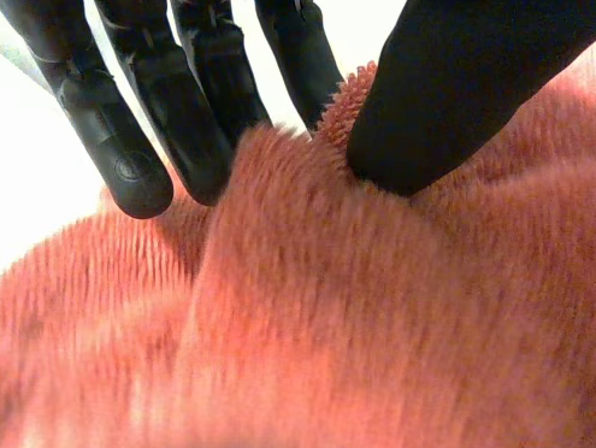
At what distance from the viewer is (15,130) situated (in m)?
0.401

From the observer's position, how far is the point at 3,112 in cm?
40.2

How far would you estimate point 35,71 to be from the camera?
44.0cm

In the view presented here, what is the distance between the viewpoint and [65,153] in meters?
0.406
